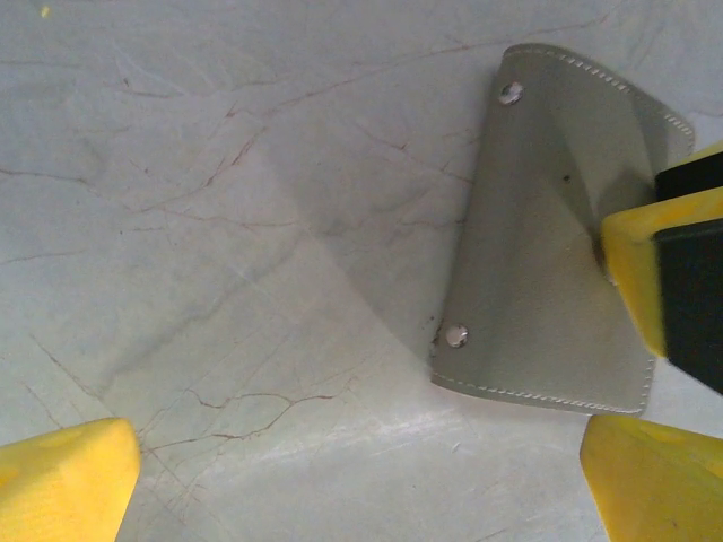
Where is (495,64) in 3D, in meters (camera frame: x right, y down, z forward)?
(0.045, -0.067, 0.142)

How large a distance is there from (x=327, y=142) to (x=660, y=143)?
0.362 ft

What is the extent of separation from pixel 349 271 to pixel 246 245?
0.03 metres

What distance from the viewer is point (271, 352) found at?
4.78 inches

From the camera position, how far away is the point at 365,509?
0.13 meters

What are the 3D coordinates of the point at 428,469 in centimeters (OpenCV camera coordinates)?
(2.3, 6.2, 14.0)

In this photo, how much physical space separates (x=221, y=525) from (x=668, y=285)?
12.7 cm

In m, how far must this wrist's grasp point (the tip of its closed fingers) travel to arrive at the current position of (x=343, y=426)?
0.04

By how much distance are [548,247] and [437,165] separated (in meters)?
0.04

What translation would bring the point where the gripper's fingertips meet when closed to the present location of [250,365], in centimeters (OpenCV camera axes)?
(-2.9, -1.0, 2.7)

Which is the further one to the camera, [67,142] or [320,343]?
[320,343]

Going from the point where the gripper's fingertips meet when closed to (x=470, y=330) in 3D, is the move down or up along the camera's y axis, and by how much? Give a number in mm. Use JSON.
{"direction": "up", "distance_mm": 19}

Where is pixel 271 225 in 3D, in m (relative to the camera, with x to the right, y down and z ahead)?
(-0.023, -0.013, 0.120)

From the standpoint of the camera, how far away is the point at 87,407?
0.11 meters

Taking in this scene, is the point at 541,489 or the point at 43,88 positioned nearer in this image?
the point at 43,88

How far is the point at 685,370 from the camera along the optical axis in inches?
4.26

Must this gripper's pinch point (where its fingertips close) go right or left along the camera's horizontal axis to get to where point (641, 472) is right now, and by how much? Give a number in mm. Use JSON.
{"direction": "right", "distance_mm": 48}

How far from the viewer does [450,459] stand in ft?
0.47

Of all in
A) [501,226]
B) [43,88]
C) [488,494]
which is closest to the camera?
[43,88]

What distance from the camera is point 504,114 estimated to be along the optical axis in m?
0.13

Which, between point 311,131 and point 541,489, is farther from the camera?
point 541,489

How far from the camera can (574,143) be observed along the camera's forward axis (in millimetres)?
129

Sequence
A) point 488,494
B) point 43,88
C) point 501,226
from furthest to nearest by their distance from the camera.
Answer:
point 488,494 > point 501,226 > point 43,88

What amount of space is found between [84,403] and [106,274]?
0.03m

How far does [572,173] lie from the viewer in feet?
0.42

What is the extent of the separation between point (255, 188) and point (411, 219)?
0.05m

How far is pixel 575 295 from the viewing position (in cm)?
13.2
